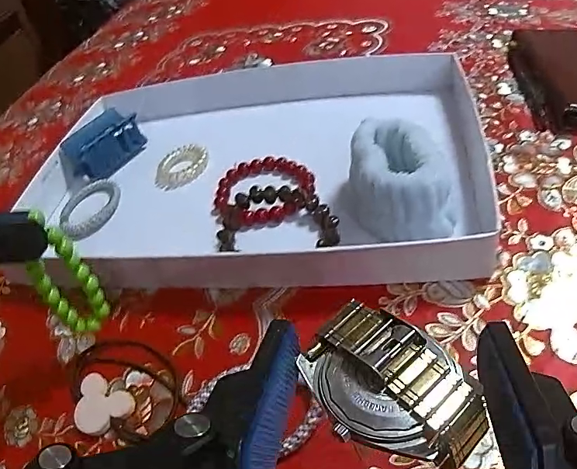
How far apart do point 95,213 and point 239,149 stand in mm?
121

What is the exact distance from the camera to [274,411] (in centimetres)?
9.5

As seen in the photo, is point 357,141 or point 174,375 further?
point 357,141

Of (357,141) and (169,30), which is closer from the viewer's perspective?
(357,141)

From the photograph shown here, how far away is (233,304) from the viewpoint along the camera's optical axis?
264 millimetres

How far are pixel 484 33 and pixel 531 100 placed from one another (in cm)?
15.2

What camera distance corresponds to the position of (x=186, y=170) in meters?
0.354

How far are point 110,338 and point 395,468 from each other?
0.575ft

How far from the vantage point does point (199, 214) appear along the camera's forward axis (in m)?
0.322

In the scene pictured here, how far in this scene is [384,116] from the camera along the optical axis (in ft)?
1.185

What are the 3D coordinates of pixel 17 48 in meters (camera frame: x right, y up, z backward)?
(-0.657, 0.413, -0.936)

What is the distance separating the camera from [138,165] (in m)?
0.387

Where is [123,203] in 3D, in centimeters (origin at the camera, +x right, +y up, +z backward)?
(-12.7, 2.2, -35.3)

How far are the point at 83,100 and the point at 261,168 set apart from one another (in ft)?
1.100

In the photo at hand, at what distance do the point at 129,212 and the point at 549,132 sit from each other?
0.315 m

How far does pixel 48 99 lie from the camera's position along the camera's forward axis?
0.584 metres

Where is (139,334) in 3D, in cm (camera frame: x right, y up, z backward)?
(-8.7, -5.7, -26.4)

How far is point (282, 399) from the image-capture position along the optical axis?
0.337 feet

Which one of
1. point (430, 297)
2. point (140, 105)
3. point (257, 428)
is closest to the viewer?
point (257, 428)

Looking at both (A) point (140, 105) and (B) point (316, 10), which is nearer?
(A) point (140, 105)

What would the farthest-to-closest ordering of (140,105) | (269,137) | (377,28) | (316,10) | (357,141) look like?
(316,10)
(377,28)
(140,105)
(269,137)
(357,141)

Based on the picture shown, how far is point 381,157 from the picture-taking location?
0.253 meters

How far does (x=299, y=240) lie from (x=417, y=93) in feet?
0.589
